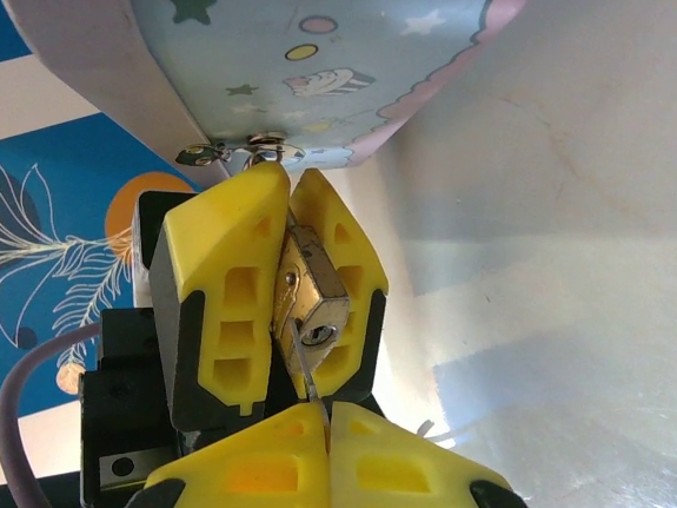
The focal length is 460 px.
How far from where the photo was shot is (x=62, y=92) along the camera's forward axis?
68.2 cm

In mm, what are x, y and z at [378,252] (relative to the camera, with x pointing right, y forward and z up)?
(28, 331, 1)

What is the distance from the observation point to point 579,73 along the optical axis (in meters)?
0.093

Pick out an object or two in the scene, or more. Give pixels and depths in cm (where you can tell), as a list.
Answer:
- key [307,376]
- padlock [314,292]: 10.2 cm

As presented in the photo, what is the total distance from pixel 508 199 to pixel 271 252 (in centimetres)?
6.9

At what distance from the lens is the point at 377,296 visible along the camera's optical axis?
0.135 m

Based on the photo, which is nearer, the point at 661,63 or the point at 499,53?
the point at 661,63

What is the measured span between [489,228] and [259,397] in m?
0.088

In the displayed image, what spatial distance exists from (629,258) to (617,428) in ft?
0.154

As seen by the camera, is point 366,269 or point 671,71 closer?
point 671,71

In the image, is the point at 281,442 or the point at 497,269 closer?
the point at 281,442

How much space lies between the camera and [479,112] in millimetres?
135

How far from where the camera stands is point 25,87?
0.675 m

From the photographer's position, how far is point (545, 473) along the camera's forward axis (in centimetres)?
16.2

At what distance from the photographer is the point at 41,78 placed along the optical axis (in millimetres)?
678

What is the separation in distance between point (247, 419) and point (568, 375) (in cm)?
8.9

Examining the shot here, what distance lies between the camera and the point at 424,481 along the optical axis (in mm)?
69

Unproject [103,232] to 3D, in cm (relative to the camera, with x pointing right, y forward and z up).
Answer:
(-36.2, 69.7, 3.3)
